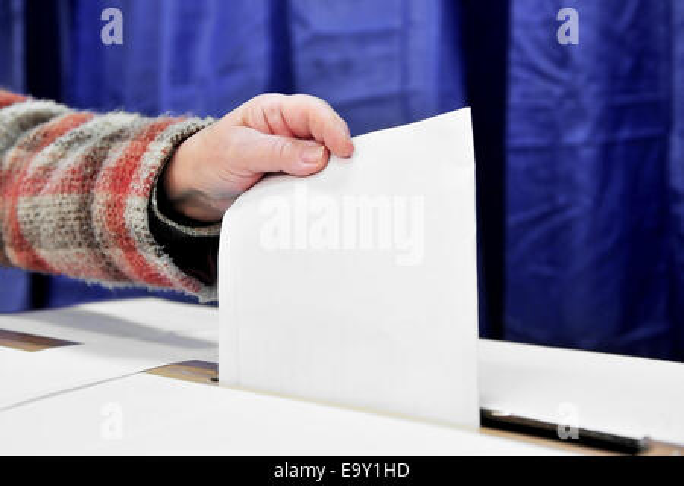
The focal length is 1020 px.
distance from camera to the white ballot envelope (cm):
63
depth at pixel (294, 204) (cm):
66
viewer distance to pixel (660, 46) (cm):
93
